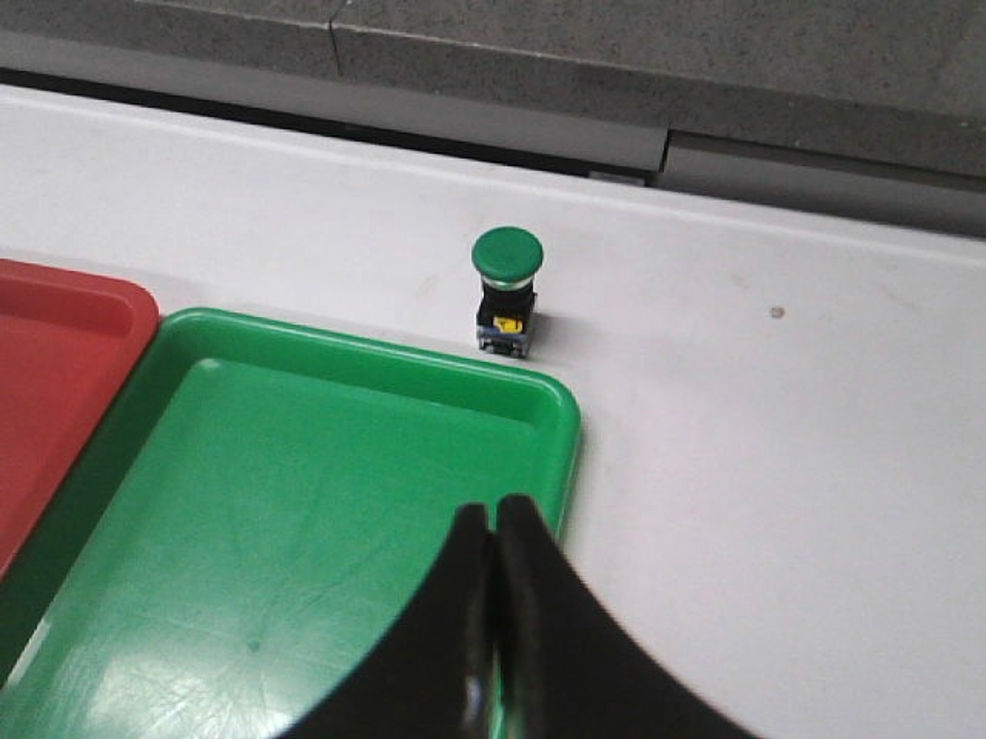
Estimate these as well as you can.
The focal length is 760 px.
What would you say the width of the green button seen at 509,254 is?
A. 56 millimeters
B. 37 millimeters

B. 37 millimeters

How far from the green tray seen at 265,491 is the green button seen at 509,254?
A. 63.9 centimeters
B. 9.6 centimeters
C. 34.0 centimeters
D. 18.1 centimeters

D. 18.1 centimeters

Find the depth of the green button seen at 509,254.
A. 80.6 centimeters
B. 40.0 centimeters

B. 40.0 centimeters

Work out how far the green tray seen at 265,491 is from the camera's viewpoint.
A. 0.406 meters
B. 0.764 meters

A. 0.406 meters

